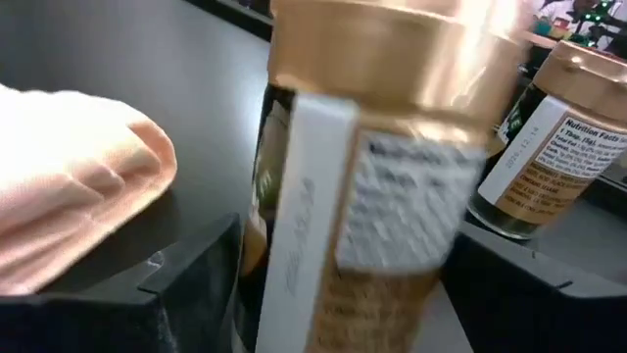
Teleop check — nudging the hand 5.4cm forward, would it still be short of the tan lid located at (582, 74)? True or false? True.
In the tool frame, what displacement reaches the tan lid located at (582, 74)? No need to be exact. The gripper should go 12cm right, 5cm up and 7cm forward.
